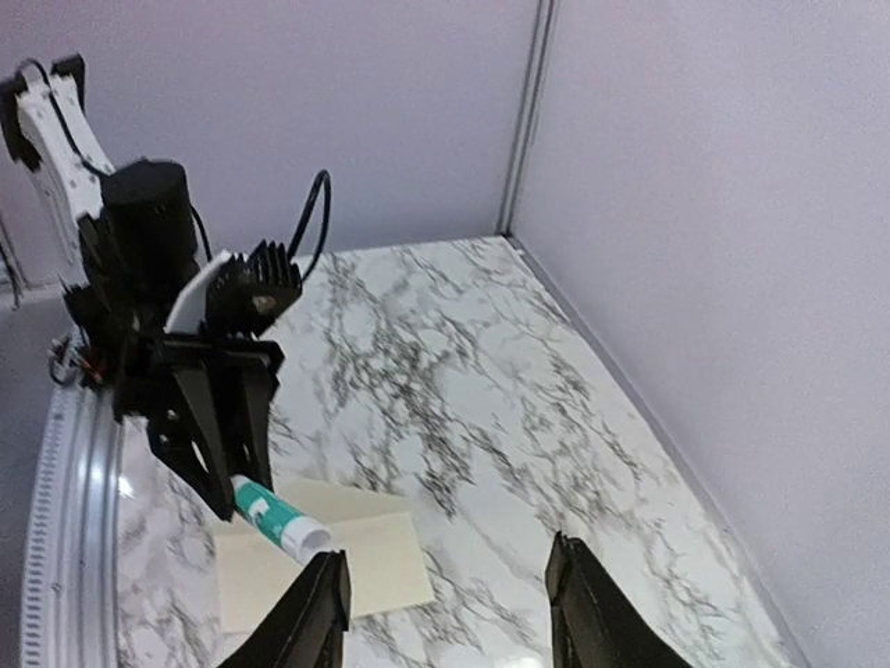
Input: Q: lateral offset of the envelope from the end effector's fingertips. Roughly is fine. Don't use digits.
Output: Seven centimetres to the left
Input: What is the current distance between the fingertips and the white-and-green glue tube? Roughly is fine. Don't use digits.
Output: Eleven centimetres
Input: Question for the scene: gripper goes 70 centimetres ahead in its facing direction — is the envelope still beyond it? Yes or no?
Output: No
